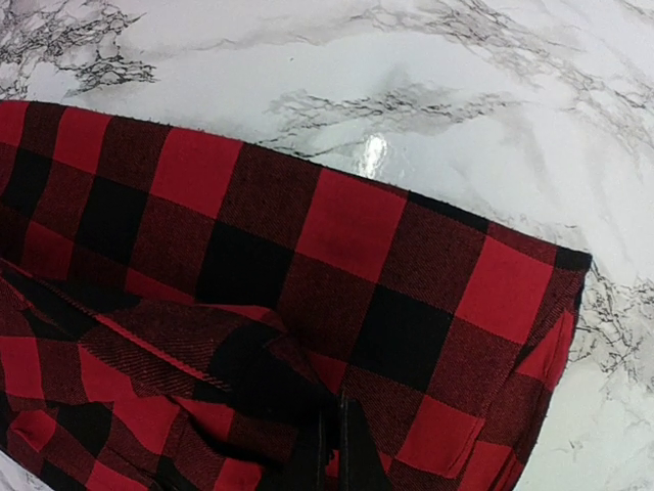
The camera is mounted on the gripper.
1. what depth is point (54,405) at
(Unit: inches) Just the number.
6.1
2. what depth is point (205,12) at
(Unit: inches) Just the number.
6.7
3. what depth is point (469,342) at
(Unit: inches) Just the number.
5.7
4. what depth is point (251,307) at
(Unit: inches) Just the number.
5.9
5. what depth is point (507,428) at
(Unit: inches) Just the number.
5.7
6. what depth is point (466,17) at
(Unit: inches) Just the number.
6.3
